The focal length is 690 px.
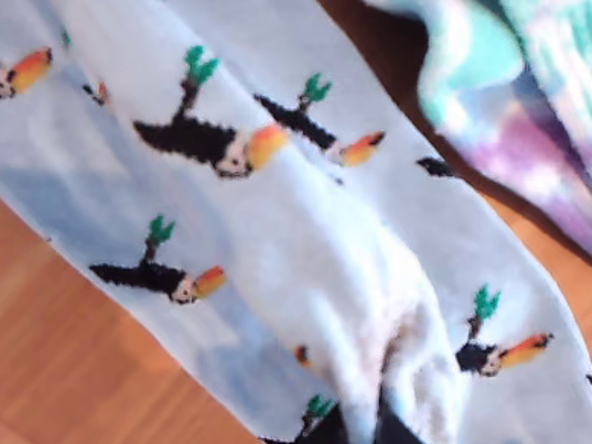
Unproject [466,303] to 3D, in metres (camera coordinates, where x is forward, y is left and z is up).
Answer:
(0.172, -0.043, -0.021)

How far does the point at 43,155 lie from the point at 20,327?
45mm

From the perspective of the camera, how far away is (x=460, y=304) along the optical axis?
0.564 ft

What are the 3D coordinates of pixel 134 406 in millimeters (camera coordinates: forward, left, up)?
(185, 43, -50)

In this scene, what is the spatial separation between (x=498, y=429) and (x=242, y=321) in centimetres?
7.3

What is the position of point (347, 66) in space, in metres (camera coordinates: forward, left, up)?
(0.170, -0.013, 0.038)

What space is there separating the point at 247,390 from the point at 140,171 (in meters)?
0.063

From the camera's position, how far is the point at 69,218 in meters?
0.174

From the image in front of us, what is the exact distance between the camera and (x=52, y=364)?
18.2 centimetres

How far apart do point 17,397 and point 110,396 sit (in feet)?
0.076

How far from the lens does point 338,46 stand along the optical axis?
0.170 metres

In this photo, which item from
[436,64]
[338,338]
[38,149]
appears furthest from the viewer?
[38,149]

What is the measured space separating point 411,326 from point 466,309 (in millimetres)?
46

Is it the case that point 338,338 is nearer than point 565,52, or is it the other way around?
point 338,338

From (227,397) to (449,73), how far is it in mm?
100

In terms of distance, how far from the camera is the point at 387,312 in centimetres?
12.2

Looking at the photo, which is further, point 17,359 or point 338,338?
point 17,359

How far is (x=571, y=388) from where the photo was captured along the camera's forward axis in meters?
0.175

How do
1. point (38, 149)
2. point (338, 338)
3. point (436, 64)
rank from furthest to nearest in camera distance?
1. point (38, 149)
2. point (436, 64)
3. point (338, 338)

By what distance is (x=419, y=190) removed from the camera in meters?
0.171

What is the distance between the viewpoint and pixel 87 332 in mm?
182

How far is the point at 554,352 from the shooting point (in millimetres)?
173
